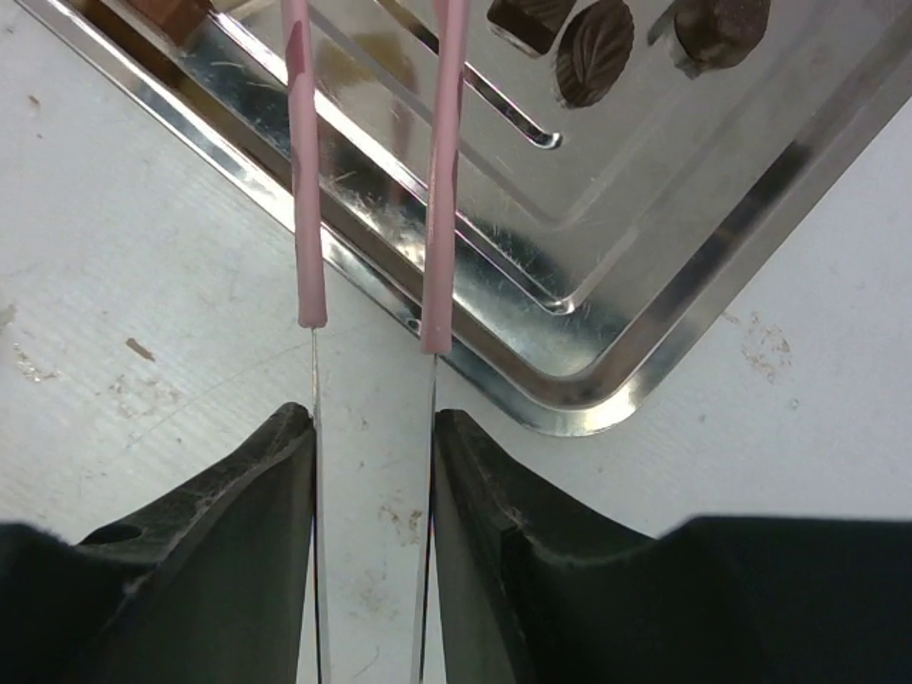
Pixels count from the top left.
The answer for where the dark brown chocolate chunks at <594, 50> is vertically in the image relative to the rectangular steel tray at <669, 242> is up.
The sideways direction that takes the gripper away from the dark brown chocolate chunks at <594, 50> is left.
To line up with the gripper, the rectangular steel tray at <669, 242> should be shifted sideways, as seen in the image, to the left.
